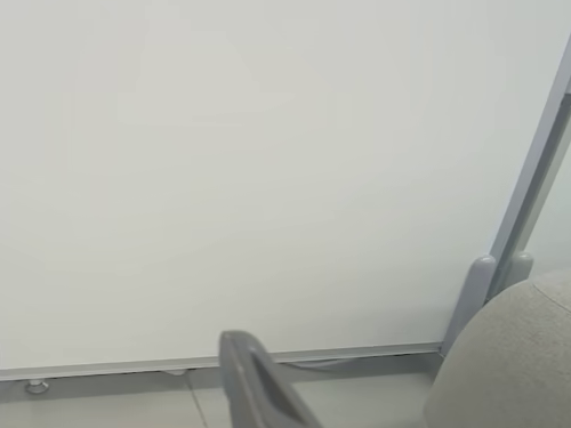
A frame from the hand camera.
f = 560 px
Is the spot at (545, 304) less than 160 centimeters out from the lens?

Yes.

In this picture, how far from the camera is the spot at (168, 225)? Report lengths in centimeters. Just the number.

76.8

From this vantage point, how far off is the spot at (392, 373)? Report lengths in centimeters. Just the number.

108.4

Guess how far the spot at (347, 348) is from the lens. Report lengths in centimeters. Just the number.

99.6

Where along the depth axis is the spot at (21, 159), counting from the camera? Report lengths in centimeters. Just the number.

64.9

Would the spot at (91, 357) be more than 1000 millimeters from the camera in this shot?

No.

